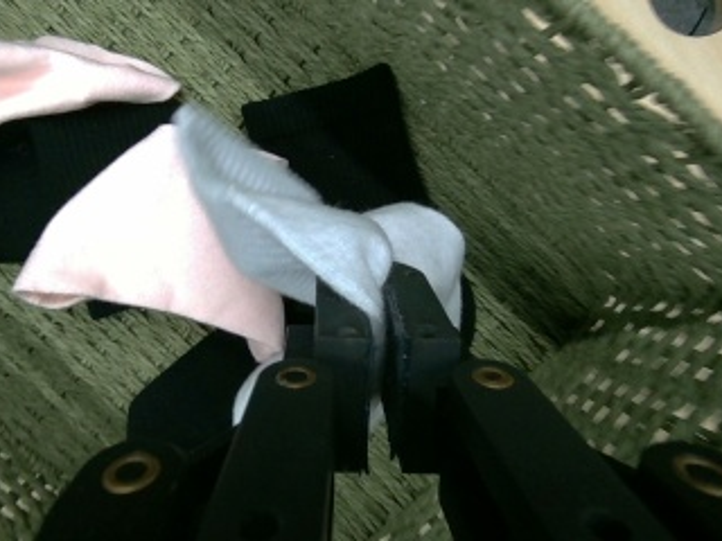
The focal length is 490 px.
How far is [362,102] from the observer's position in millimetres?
228

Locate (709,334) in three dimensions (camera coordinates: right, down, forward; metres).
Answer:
(0.114, 0.021, 0.170)

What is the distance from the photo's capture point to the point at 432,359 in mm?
80

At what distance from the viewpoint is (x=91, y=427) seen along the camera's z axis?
22.7cm

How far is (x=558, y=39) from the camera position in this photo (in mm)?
142

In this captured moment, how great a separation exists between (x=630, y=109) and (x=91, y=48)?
0.728ft

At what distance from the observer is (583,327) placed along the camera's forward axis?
0.24 meters

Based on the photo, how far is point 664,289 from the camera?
203mm

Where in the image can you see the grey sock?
[298,242]

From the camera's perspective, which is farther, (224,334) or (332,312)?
(224,334)

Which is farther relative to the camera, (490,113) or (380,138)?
(380,138)

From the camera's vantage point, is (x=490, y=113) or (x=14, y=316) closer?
(x=490, y=113)

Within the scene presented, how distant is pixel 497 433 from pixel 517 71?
137 mm

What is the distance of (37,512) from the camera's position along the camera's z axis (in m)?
0.20

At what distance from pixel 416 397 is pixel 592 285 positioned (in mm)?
196

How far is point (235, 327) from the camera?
0.664ft

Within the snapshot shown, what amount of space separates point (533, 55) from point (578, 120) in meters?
0.03

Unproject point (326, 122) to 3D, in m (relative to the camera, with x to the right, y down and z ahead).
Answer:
(-0.017, -0.069, 0.230)
